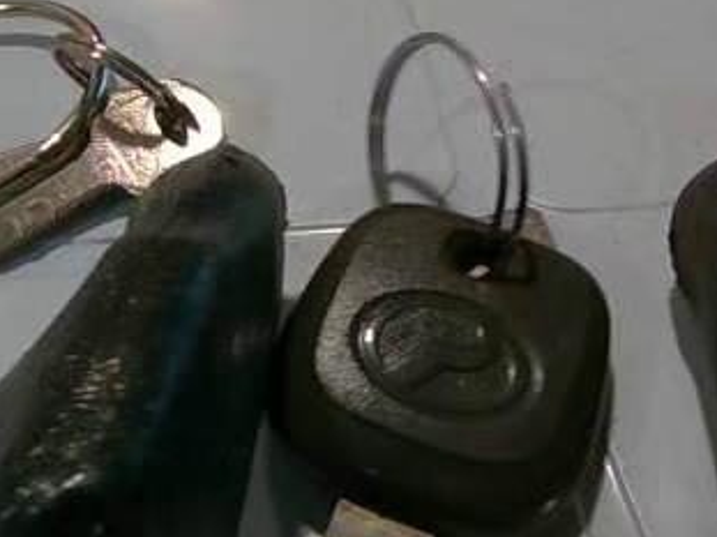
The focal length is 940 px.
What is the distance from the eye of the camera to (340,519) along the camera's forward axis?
8.9cm

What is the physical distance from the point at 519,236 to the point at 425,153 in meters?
0.026

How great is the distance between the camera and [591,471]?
101 mm

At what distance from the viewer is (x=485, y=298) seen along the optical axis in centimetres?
9.6

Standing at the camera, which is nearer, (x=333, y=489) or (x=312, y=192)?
(x=333, y=489)

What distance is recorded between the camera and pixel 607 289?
0.370 ft

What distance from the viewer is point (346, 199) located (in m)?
0.126

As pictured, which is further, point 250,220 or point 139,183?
point 139,183

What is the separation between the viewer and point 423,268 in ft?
0.334

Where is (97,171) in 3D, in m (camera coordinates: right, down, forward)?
(-0.034, -0.013, 0.126)

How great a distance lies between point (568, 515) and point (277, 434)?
0.032 metres

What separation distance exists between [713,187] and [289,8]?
0.078 metres

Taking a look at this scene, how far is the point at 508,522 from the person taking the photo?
87 mm

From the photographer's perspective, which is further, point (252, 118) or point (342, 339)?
point (252, 118)

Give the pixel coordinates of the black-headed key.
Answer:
(443, 367)

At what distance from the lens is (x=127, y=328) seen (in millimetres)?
70

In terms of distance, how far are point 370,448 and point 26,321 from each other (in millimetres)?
52

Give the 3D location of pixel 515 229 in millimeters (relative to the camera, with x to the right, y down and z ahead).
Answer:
(19, -5, 113)
